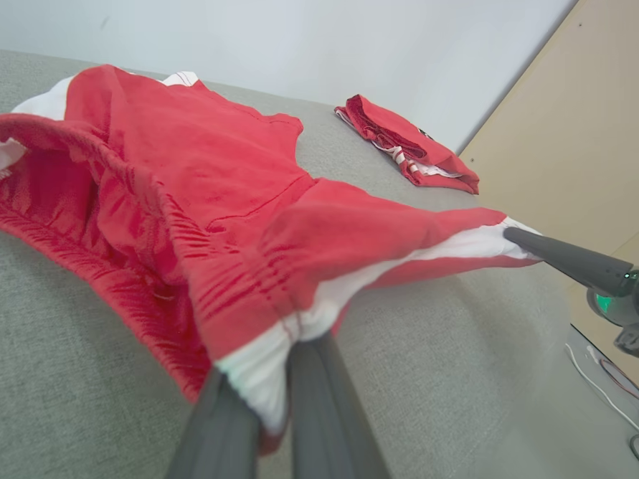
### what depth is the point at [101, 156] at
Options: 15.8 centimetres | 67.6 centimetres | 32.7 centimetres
15.8 centimetres

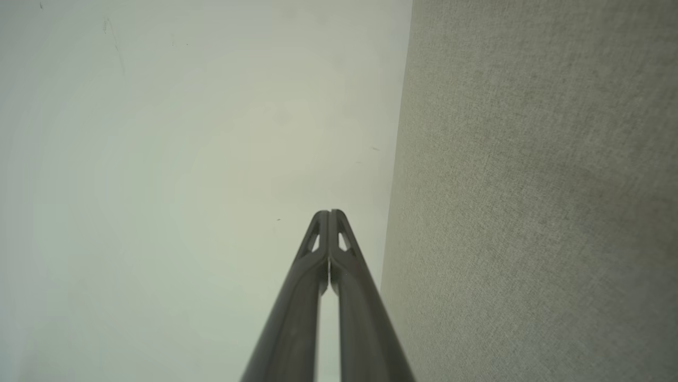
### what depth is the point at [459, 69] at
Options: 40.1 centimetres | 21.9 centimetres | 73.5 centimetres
21.9 centimetres

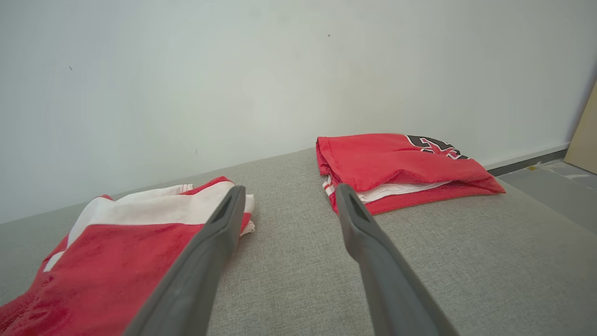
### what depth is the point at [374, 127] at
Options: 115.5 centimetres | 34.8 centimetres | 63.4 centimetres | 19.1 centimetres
63.4 centimetres

